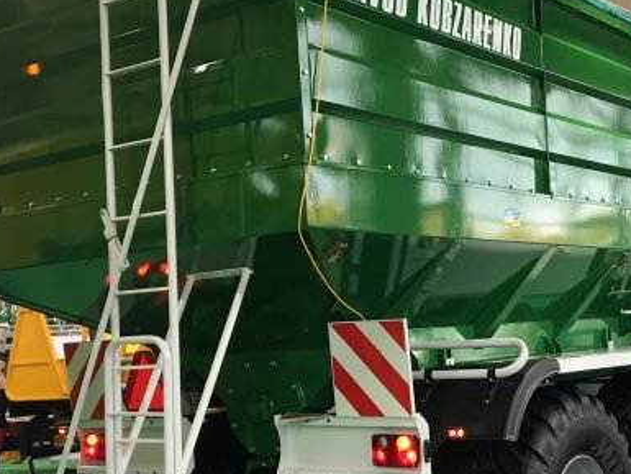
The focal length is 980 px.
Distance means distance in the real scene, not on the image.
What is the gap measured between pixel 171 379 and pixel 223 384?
975 mm

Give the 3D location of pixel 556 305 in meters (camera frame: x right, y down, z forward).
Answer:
(1.23, 0.35, 4.90)

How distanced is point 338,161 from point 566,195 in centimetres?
156

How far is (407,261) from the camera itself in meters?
3.84

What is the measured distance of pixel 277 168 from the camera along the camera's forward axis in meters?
3.46

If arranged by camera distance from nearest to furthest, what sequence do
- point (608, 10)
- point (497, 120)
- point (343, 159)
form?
1. point (343, 159)
2. point (497, 120)
3. point (608, 10)

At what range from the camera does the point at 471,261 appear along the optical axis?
4112 mm

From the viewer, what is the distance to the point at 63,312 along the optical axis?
480cm

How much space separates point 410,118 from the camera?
3.78 meters

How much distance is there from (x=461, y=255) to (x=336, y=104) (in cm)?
93

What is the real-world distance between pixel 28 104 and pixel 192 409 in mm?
1544

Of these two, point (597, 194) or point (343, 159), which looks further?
point (597, 194)

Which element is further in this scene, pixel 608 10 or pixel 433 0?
pixel 608 10

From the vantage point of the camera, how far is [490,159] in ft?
13.7

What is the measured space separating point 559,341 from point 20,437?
8676 mm

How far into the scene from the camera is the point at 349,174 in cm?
349

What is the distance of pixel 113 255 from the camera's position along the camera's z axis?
150 inches

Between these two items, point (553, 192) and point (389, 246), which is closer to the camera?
point (389, 246)

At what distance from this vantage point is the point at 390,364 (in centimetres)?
364

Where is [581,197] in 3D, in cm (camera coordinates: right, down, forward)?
(129, -19, 469)

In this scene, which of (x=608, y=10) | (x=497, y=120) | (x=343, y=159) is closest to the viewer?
(x=343, y=159)

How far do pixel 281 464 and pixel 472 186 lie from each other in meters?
1.38

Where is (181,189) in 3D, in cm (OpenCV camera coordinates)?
(-50, -18, 383)
